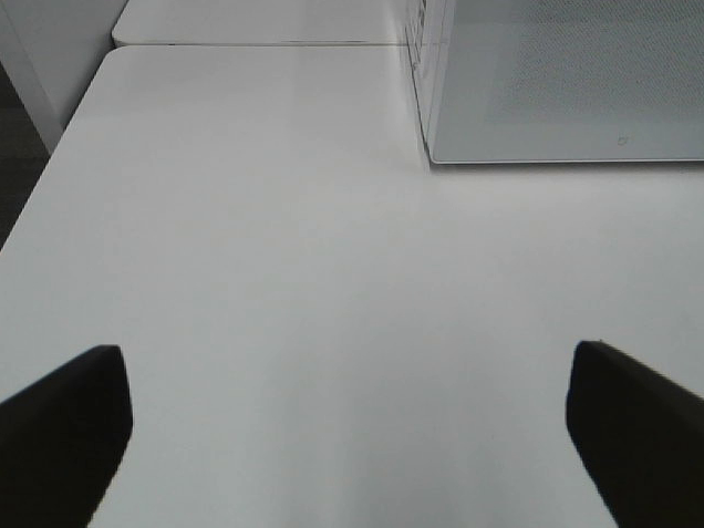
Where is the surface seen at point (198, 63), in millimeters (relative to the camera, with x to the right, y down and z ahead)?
(-183, -239, 646)

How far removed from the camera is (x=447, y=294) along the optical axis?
16.73 inches

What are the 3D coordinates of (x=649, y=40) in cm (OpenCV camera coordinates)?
(23.1, -17.4, 42.2)

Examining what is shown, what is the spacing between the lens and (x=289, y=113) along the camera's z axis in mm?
581

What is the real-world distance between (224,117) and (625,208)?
40.3 centimetres

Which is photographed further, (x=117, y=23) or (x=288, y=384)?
(x=117, y=23)

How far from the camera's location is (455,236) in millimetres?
467

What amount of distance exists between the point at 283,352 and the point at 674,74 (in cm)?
38.5

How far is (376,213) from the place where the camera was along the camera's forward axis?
1.587ft

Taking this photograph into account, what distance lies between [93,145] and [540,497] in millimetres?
497

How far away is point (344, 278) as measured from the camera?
43.5cm

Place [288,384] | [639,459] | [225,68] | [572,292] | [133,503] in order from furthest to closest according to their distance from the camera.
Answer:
[225,68] > [572,292] > [288,384] > [133,503] > [639,459]

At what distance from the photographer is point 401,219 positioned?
479mm

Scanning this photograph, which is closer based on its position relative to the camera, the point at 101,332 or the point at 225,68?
the point at 101,332

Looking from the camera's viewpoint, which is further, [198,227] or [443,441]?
[198,227]

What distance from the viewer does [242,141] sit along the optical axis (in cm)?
55.0

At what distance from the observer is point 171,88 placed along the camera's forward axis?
613mm

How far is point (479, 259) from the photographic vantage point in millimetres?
449

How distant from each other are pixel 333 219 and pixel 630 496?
15.38 inches

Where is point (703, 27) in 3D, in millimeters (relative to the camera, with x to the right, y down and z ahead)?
(270, -182, 416)

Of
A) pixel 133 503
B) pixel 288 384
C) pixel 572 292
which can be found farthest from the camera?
pixel 572 292

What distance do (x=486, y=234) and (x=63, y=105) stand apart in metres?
0.466

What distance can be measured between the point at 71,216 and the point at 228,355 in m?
0.211
